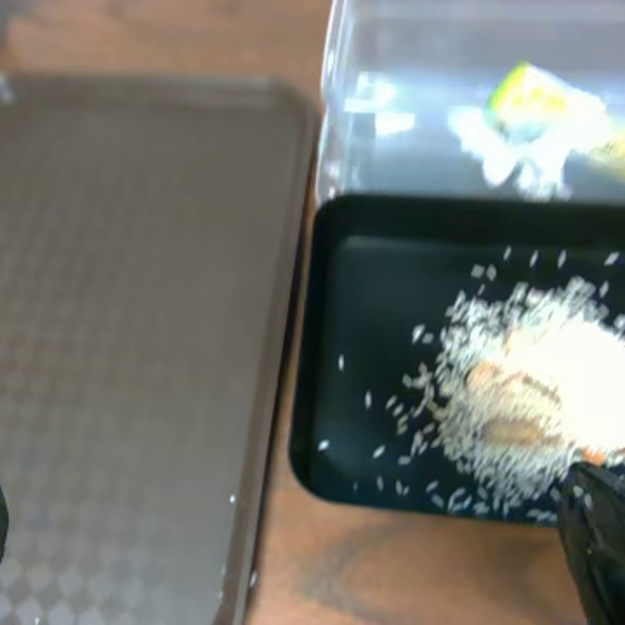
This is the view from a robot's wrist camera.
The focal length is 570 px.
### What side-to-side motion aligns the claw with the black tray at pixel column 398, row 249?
82 millimetres to the right

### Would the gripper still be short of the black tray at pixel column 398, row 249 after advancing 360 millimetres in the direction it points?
no

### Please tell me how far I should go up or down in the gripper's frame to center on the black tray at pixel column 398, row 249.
47 millimetres down

